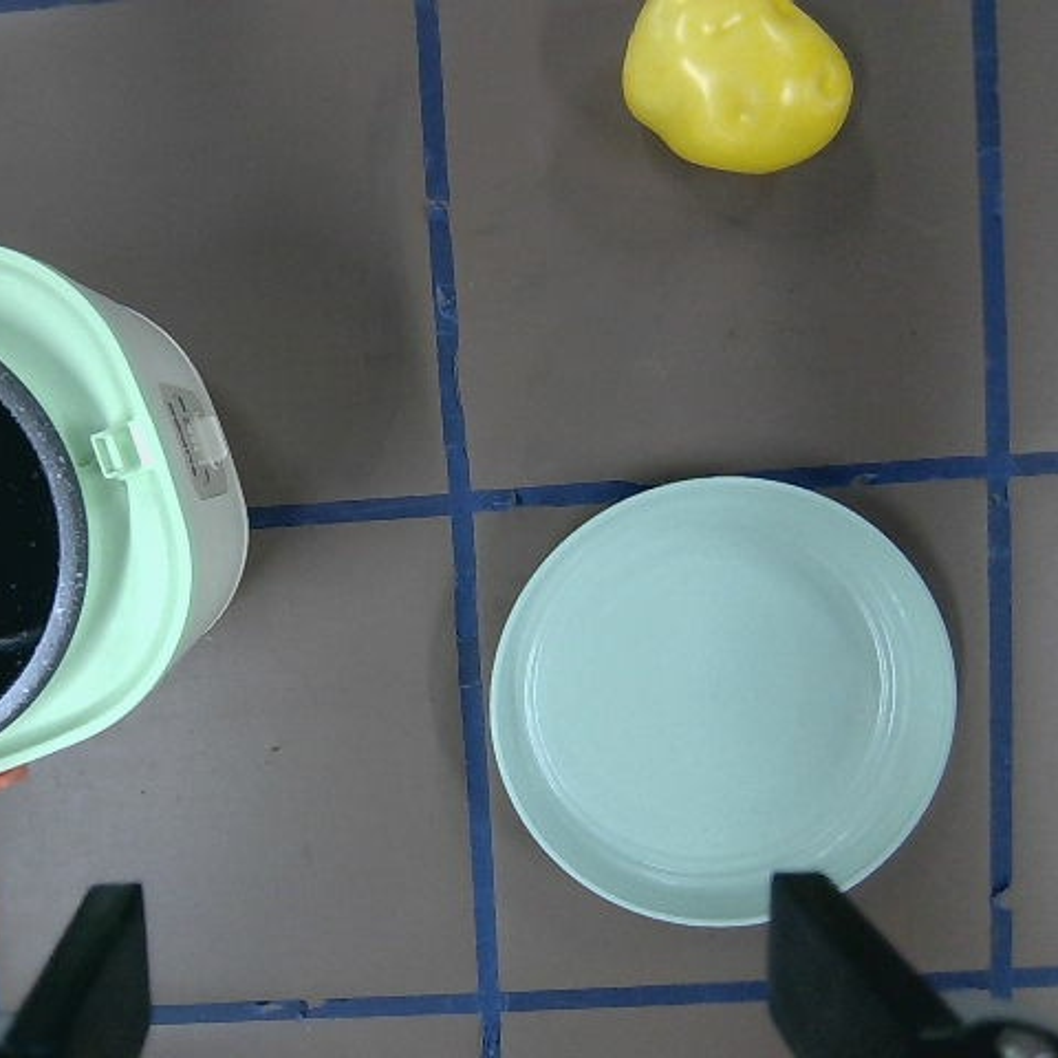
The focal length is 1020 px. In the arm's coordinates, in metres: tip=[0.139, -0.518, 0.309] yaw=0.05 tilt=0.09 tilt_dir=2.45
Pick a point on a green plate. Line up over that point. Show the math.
Green plate: at (726, 688)
Spot straight below the gripper: (446, 629)
Gap right in the image ≈ 0.126 m
Gap up in the image ≈ -0.027 m
Image right, in the arm's axes = (cos(yaw), sin(yaw)) = (cos(0.05), sin(0.05)) = (0.999, 0.050)
Image up, in the arm's axes = (-sin(yaw), cos(yaw)) = (-0.050, 0.999)
Move = gap right × image right + gap up × image up = 0.126 × (0.999, 0.050) + (-0.027) × (-0.050, 0.999) = (0.127, -0.021) m
New position = tip + move = (0.139, -0.518) + (0.127, -0.021) = (0.266, -0.539) m
Distance to move = √(0.127² + (-0.021)²) = 0.129 m
Lined up before moving (within 0.02 m)? 0.129 ≥ 0.02, so no
